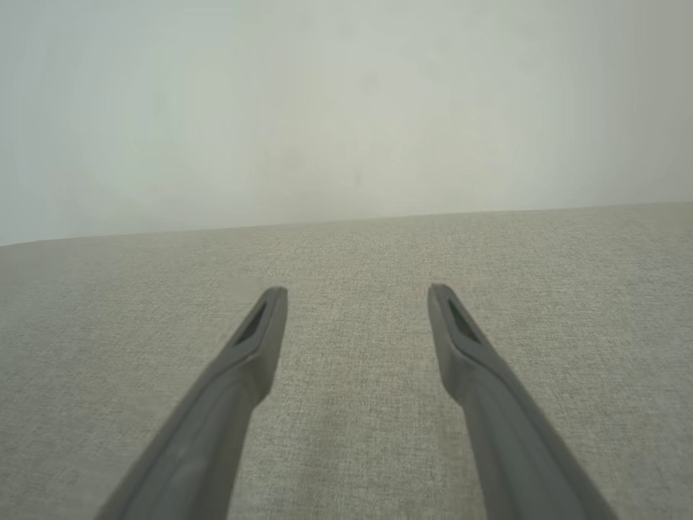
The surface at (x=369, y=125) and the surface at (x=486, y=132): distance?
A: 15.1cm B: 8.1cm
A

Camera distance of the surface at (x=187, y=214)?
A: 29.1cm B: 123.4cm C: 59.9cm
C

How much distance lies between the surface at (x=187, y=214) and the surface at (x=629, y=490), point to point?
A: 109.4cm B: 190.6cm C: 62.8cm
C

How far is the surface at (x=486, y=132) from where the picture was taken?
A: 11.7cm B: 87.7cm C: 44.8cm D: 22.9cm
C

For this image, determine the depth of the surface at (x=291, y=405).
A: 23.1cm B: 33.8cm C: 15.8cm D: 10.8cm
C

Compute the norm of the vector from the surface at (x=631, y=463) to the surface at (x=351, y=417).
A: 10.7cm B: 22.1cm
A

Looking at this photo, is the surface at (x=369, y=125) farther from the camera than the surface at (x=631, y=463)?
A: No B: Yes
B

